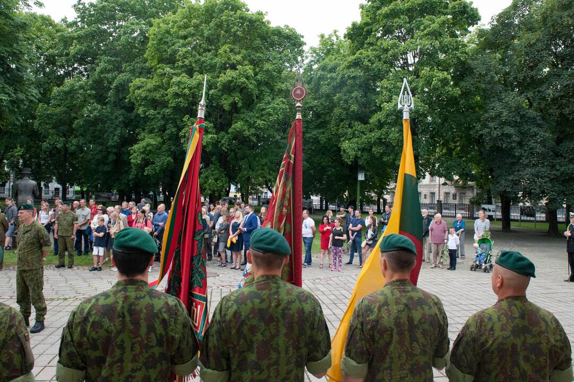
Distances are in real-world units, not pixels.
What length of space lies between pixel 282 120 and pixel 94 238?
17958 mm

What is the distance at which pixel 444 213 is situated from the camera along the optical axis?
169 ft

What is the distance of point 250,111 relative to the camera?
25953mm

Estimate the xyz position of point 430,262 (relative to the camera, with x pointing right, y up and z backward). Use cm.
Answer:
(545, -273, -1523)

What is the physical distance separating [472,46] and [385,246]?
29.7 meters

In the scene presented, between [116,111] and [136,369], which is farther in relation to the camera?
[116,111]

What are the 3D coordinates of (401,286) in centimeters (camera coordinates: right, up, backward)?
(80, -67, -282)

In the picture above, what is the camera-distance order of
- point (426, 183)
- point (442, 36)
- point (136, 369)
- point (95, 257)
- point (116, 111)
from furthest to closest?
point (426, 183), point (116, 111), point (442, 36), point (95, 257), point (136, 369)

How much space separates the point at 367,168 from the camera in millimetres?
28281

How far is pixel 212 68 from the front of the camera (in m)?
25.3

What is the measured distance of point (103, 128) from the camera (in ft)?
95.0

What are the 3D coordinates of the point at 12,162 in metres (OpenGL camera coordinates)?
(-24.15, 2.55, -35.34)

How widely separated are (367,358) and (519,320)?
3.35ft

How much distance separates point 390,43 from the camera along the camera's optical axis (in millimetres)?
23812

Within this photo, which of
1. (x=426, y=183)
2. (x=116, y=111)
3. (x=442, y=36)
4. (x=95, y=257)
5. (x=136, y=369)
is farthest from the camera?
(x=426, y=183)

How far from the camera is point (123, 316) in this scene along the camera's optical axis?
252cm

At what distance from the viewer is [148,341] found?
8.36 ft

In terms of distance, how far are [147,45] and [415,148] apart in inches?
754

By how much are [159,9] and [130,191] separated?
14777mm

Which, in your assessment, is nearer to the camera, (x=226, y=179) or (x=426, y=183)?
(x=226, y=179)

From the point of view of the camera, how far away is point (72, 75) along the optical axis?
103 ft

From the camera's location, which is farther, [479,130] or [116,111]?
[116,111]

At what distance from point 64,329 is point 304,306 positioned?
5.01ft
